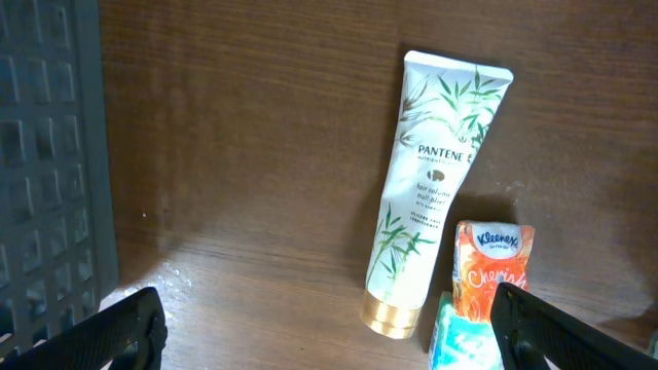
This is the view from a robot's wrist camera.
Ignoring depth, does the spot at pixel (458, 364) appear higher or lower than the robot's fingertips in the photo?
lower
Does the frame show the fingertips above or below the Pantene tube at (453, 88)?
below
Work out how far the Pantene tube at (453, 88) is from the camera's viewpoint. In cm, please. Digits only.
23.4
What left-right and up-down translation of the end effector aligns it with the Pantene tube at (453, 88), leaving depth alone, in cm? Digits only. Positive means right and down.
+8.7, -3.0
